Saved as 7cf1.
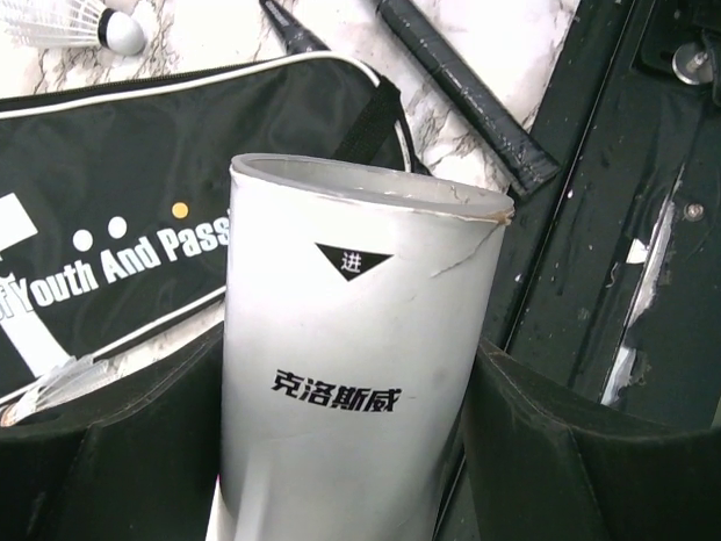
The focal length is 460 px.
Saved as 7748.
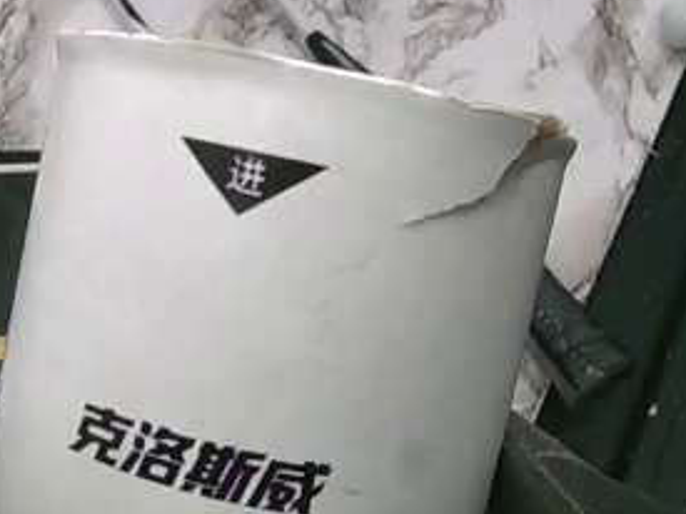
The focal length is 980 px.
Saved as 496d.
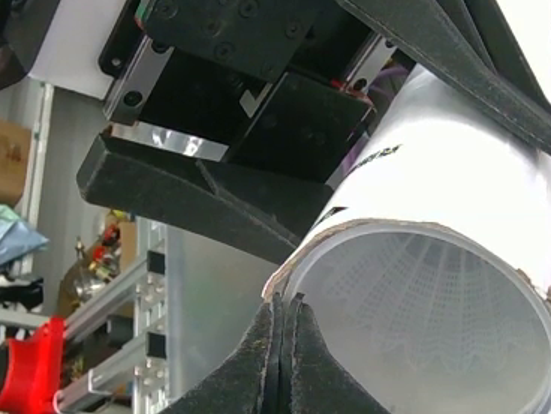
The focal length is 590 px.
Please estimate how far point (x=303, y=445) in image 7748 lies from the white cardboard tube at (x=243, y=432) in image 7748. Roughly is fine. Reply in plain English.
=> Straight-line distance, point (x=303, y=445) in image 7748 to the white cardboard tube at (x=243, y=432) in image 7748: 6 mm.
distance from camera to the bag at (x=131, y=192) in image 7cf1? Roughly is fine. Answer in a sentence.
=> Seen from the camera, the bag at (x=131, y=192) in image 7cf1 lies at a depth of 257 mm.
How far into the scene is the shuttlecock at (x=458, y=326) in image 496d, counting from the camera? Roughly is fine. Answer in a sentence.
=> From the lens, the shuttlecock at (x=458, y=326) in image 496d is about 153 mm away.
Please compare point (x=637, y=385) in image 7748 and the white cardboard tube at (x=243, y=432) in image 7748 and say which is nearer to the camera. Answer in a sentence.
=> Of point (x=637, y=385) in image 7748 and the white cardboard tube at (x=243, y=432) in image 7748, the shallower in depth is the white cardboard tube at (x=243, y=432) in image 7748.
